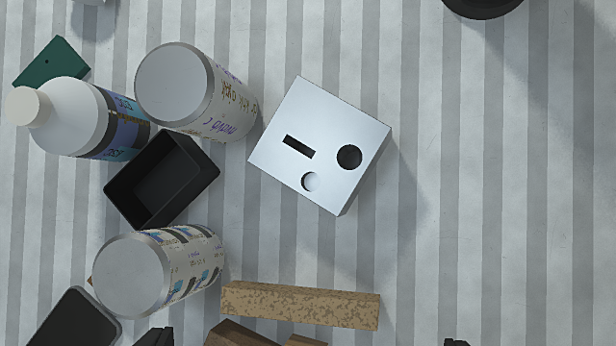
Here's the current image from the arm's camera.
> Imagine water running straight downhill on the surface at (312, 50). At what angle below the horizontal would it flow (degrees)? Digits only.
0
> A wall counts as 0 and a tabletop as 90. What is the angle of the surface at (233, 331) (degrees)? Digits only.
0
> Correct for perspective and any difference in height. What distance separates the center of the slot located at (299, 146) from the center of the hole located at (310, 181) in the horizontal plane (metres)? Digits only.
0.03
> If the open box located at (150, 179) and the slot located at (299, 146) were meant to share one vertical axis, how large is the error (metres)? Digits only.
0.14
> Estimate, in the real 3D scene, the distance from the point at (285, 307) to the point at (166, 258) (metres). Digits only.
0.12
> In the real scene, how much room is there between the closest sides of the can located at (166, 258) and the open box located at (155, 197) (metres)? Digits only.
0.01
